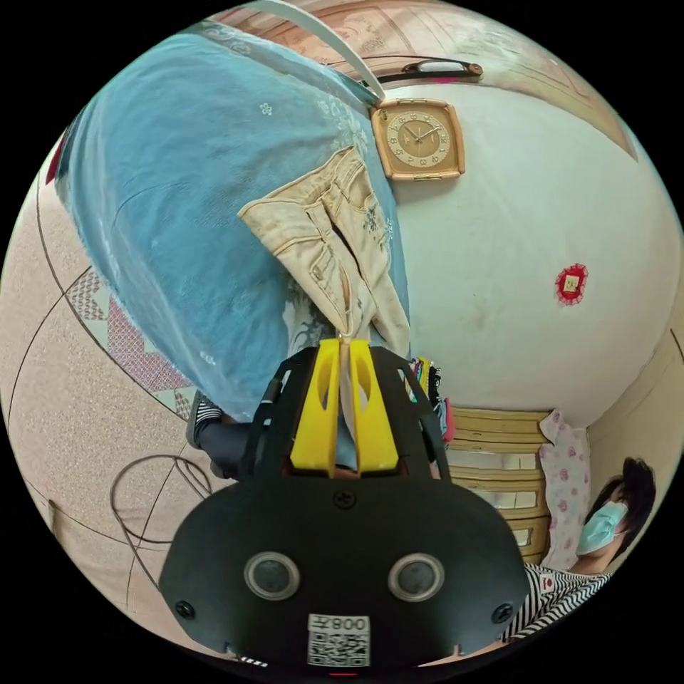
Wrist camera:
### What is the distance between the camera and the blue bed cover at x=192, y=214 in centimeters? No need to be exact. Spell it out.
Thirteen centimetres.

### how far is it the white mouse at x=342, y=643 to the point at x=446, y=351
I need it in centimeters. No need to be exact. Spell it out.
No white mouse visible.

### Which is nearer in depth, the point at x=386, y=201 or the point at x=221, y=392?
The point at x=221, y=392.

